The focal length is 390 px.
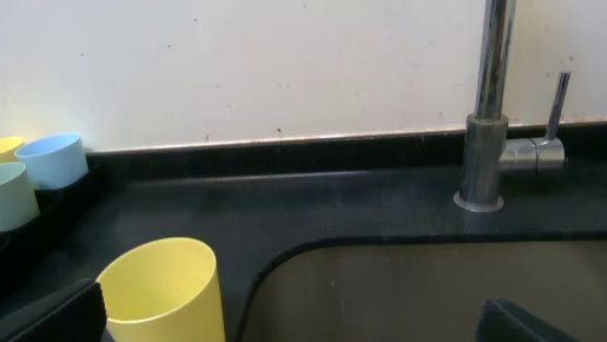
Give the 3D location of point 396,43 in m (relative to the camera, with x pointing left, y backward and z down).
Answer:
(-0.106, -0.446, -0.146)

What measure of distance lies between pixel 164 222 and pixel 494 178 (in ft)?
1.170

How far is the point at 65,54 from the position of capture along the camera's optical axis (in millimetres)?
484

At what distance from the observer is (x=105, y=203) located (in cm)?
49.4

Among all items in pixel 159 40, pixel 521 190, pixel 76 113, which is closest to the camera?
pixel 521 190

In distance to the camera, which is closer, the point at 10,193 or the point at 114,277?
the point at 114,277

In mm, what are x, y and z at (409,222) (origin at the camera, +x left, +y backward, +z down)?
(-107, -393, 52)

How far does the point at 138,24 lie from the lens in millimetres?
459

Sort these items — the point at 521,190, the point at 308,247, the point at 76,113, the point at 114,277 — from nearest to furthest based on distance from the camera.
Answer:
the point at 114,277, the point at 308,247, the point at 521,190, the point at 76,113

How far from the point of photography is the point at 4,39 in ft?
1.580

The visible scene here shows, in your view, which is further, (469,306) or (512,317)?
(469,306)

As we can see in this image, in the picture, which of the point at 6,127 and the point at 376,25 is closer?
the point at 376,25

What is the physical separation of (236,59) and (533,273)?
39.2cm

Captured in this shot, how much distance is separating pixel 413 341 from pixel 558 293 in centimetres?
15.0

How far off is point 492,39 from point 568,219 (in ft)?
0.609

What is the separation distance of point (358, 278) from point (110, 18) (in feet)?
1.375

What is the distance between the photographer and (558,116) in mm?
377

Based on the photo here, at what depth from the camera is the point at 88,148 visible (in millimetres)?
540

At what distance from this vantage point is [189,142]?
0.521m

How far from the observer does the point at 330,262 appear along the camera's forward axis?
384 millimetres

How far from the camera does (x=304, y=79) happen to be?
472 mm

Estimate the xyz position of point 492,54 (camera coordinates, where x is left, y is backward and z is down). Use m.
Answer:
(-0.167, -0.347, -0.103)

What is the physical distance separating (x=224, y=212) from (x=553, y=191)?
1.177ft
